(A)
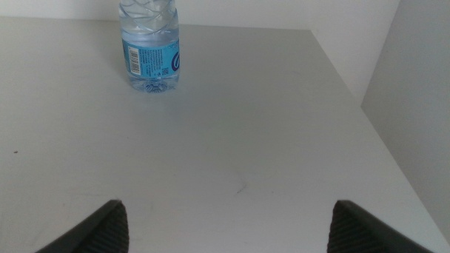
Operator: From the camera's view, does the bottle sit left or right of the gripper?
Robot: left
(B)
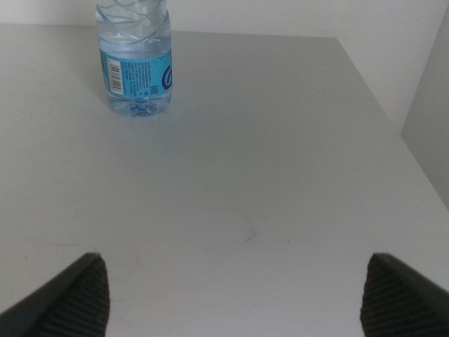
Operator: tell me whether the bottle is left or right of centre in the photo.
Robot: left
